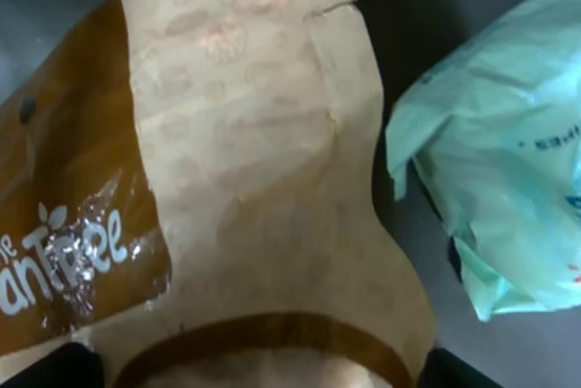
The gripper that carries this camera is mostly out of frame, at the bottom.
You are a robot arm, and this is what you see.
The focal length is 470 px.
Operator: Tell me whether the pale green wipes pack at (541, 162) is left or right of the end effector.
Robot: right
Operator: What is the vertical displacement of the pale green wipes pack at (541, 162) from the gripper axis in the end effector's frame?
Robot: 44mm up
